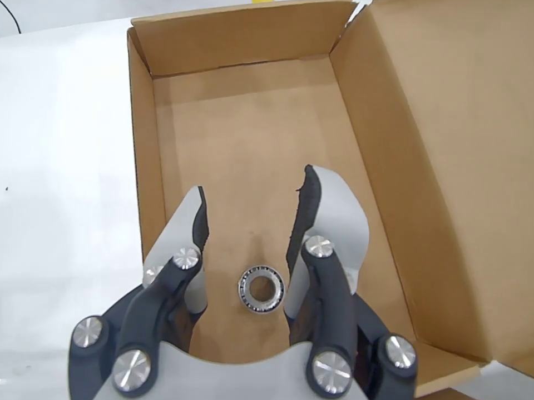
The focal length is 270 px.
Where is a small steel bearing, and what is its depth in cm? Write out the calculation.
Location: (258, 271)
Opposite edges: (244, 272), (278, 306)
Size in pixels = √((278 − 244)² + (306 − 272)²) = 48 px
Real size ≈ 3.8 cm
Distance from the camera = focal length × real size / size in pixels = 270 × 3.8 / 48 = 21.4 cm
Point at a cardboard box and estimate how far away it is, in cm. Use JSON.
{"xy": [459, 106], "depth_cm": 19.5}
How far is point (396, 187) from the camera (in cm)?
22.5
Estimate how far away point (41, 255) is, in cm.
23.6
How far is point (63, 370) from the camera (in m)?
0.209
